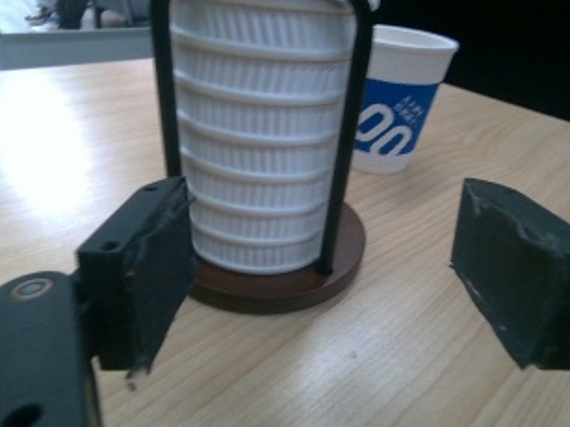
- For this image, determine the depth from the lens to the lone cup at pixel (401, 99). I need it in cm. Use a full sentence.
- The z-distance from the camera to the lone cup at pixel (401, 99) is 25.6 cm.
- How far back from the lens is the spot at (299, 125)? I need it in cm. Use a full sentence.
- The spot at (299, 125) lies at roughly 14.2 cm from the camera.
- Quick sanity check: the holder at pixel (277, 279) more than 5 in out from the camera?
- Yes.
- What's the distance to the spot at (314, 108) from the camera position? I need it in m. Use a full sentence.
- The distance between the lens and the spot at (314, 108) is 0.141 m.
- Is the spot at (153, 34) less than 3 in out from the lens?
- No.
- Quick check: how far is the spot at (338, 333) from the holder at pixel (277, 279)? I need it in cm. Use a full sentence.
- The distance from the spot at (338, 333) to the holder at pixel (277, 279) is 3.4 cm.
